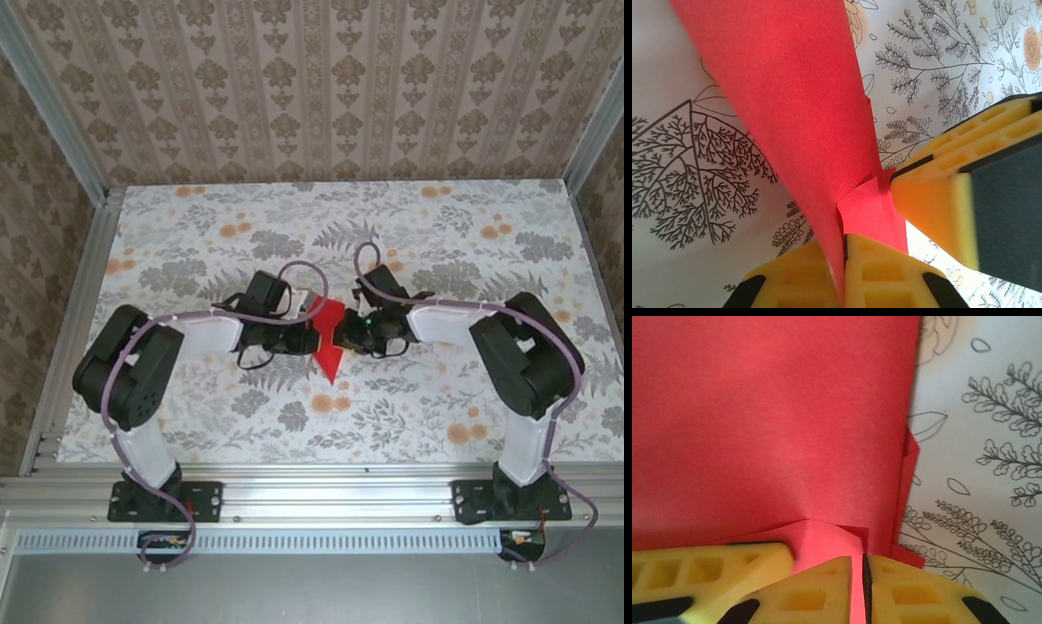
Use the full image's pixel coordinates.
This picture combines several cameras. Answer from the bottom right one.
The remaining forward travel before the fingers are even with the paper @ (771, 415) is 2.0 centimeters.
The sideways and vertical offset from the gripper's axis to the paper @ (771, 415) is 3.0 centimeters left and 4.8 centimeters up.
